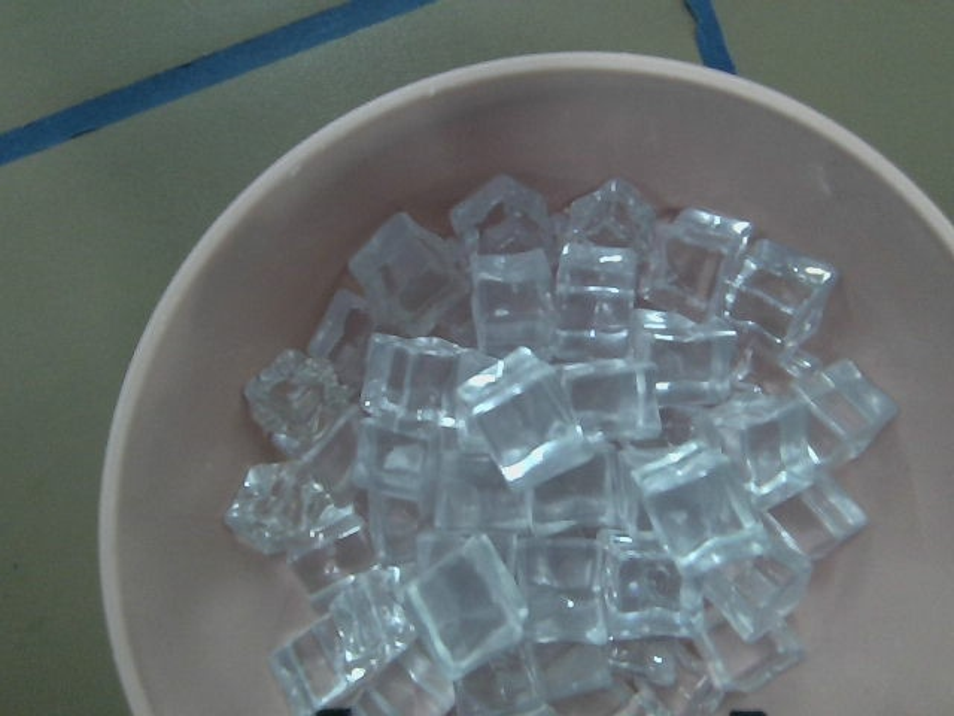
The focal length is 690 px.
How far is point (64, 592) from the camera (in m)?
0.238
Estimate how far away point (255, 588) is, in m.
0.187
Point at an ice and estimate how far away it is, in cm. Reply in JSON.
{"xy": [515, 402], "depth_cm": 14.9}
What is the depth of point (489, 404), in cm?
14.9
